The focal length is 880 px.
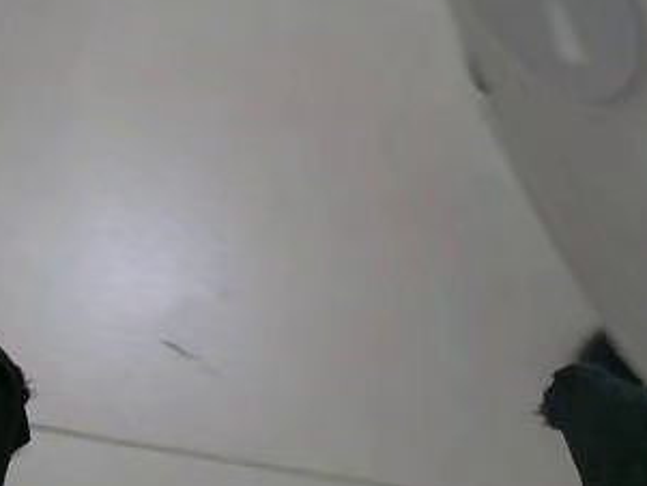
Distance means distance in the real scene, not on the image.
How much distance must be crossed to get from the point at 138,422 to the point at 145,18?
0.806 feet

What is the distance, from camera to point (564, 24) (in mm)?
199

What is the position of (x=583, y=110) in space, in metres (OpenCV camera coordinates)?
(0.062, -0.032, 0.219)

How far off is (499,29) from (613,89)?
1.39 inches

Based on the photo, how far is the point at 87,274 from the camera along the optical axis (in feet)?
1.707

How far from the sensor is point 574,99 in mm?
219

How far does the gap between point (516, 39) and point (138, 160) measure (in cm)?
34.6

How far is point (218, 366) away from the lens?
1.674ft

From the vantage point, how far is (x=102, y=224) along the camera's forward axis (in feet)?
1.717

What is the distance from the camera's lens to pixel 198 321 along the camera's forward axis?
51.4 centimetres

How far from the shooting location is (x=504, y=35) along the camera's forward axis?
22.4 cm

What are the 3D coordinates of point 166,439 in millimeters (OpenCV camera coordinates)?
(-92, 116, 503)

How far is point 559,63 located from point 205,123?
34.2 centimetres

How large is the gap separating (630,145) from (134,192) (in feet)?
1.186

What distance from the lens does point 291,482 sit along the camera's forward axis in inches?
19.56

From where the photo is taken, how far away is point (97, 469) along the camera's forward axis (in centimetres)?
50.2

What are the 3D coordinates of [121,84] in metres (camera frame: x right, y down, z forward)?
(-0.125, -0.097, 0.531)
